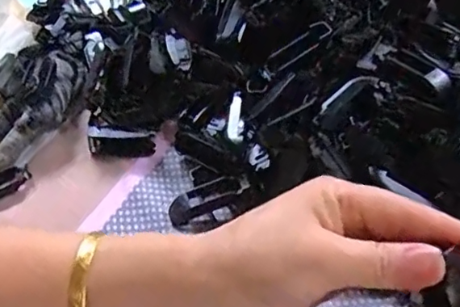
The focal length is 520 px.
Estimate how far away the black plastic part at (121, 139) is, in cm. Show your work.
Edge pixels: (88, 139), (155, 146)
Physical span: about 5.0 cm
Apparent span = sqrt((155 - 88)^2 + (146 - 139)^2) = 67 px
Depth = focal length * physical span / apparent span = 520 * 5.0 / 67 = 38.8 cm
